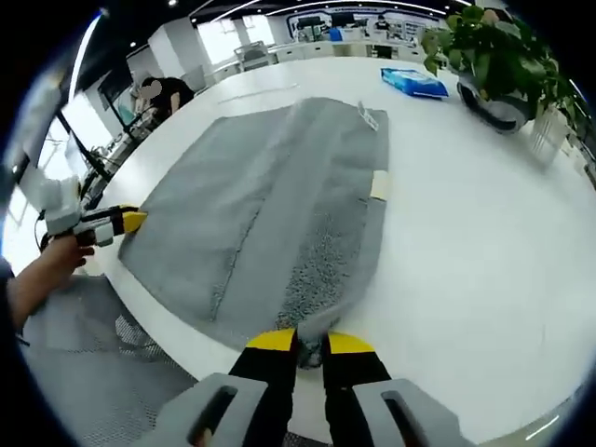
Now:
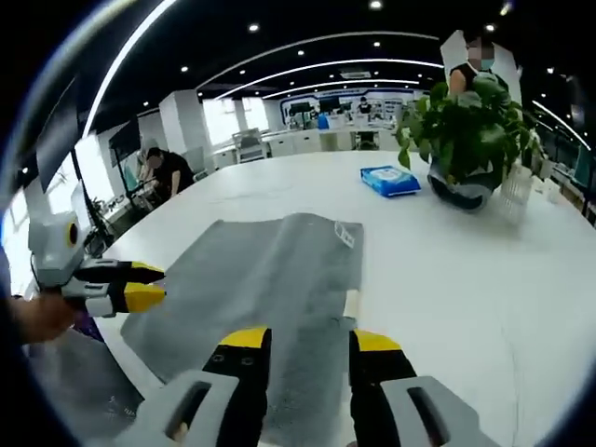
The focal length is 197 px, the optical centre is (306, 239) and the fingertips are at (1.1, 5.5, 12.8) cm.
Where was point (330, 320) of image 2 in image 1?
[355, 200]
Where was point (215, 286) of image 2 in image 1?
[216, 174]
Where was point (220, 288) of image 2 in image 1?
[222, 175]
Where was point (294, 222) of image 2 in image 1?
[308, 105]
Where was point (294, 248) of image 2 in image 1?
[309, 127]
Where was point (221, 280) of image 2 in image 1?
[222, 167]
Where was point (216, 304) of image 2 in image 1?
[217, 191]
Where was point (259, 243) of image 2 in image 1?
[266, 129]
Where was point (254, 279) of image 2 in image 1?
[261, 160]
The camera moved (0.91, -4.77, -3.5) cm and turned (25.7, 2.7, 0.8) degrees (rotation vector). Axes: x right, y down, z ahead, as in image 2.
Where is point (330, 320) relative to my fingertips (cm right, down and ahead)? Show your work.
Same point in image 1: (355, 200)
Lens distortion: too large to triangulate
Estimated depth: about 20.4 cm
Right of the camera: about 2.6 cm
Down from the camera: about 9.1 cm
Offset = (right, down, depth) - fingertips = (2.6, 9.1, 20.4) - (1.1, 5.5, 12.8) = (1.5, 3.6, 7.6) cm
Is that point where the fingertips would close? no
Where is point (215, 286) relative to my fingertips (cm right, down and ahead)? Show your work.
Same point in image 1: (216, 174)
Lens distortion: too large to triangulate
Estimated depth: about 26.3 cm
Right of the camera: about -13.4 cm
Down from the camera: about 7.0 cm
Offset = (right, down, depth) - fingertips = (-13.4, 7.0, 26.3) - (1.1, 5.5, 12.8) = (-14.5, 1.5, 13.5) cm
Is that point where the fingertips would close? no
